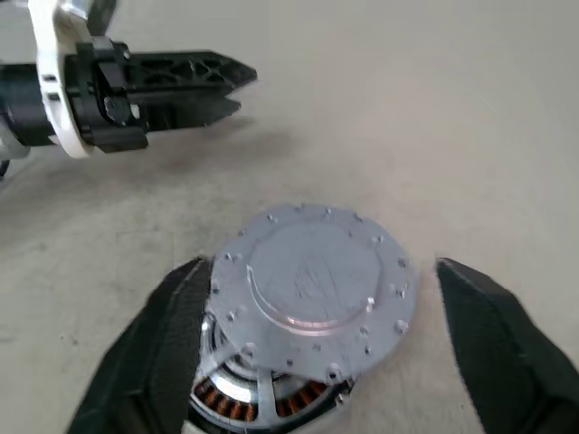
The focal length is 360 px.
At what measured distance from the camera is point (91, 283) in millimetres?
200

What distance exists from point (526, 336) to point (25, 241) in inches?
10.44

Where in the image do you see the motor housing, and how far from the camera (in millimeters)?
(258, 401), 134 millimeters

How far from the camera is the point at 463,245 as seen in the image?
19.3 centimetres

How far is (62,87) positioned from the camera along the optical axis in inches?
7.56

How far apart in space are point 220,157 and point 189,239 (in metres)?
0.078

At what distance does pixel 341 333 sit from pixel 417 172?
14.5 cm

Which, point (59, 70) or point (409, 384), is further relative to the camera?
point (59, 70)

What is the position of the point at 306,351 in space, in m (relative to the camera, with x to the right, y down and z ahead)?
(0.008, 0.050, 0.132)

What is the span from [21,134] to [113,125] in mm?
51

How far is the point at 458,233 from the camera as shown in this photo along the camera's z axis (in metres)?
0.200

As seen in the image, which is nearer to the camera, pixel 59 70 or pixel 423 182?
pixel 59 70

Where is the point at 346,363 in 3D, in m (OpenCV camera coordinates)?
(0.023, 0.054, 0.130)

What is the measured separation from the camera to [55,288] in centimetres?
20.0

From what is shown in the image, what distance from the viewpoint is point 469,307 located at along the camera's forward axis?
0.276ft

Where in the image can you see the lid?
(312, 283)

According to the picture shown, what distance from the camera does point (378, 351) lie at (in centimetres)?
13.2

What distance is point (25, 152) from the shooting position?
0.216 meters

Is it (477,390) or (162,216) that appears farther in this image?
(162,216)
